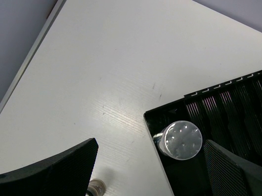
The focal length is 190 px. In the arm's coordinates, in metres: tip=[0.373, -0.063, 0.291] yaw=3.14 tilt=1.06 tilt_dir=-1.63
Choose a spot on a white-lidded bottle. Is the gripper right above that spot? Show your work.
White-lidded bottle: pixel (183, 140)
Spot straight below the gripper: (143, 150)
Offset right in the picture: about 0.055 m
Offset up in the picture: about 0.010 m
Picture right, in the arm's axes = (cos(yaw), sin(yaw)) = (cos(3.14), sin(3.14)) = (-1.000, 0.002)
Picture up, in the arm's axes = (-sin(yaw), cos(yaw)) = (-0.002, -1.000)
Move = offset right * picture right + offset up * picture up = 0.055 * (-1.000, 0.002) + 0.010 * (-0.002, -1.000) = (-0.055, -0.010) m
Goal = tip + move = (0.373, -0.063) + (-0.055, -0.010) = (0.318, -0.073) m
Length of the move = sqrt((-0.055)^2 + (-0.010)^2) = 0.056 m
Lined up (within 0.02 m)? 0.056 >= 0.02, so no
